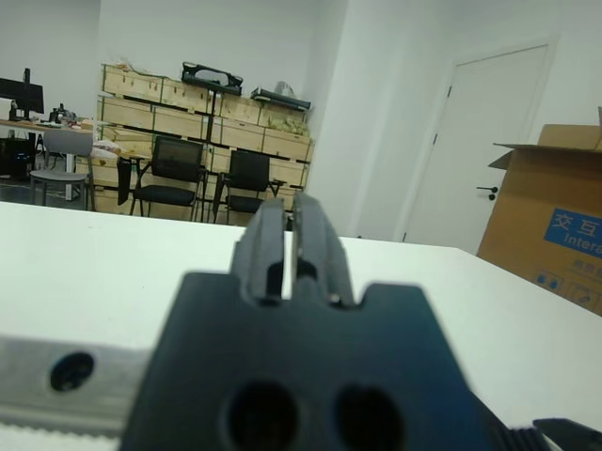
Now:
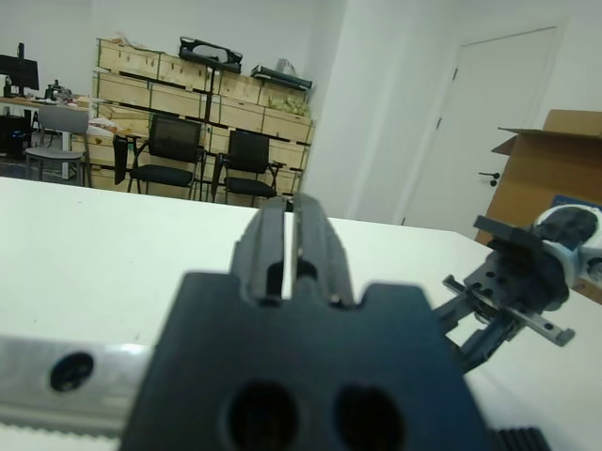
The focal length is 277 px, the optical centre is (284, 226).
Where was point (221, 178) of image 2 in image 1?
[223, 197]
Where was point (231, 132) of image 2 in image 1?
[233, 152]
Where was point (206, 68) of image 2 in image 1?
[208, 91]
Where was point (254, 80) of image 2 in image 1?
[254, 102]
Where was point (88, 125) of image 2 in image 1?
[93, 147]
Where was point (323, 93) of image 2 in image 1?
[321, 113]
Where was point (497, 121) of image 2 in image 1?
[492, 137]
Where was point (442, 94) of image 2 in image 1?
[437, 112]
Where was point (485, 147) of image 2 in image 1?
[482, 162]
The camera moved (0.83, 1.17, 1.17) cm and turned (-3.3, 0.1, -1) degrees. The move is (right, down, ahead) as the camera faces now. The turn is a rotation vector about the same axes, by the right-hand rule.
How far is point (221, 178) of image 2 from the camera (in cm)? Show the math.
Match in image 1: (223, 197)
Lens distortion: small
With the camera's turn undone = (223, 197) rotated by (3.3, -0.1, 1) degrees = (223, 180)
Disparity in x = 223 − 221 = 2 px, too small to triangulate
Estimated depth ≈ 271.0 cm
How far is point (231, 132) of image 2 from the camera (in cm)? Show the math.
Match in image 1: (233, 152)
Lens distortion: small
With the camera's turn undone = (233, 152) rotated by (3.3, -0.1, 1) degrees = (233, 134)
Disparity in x = 233 − 231 = 2 px, too small to triangulate
Estimated depth ≈ 255.3 cm
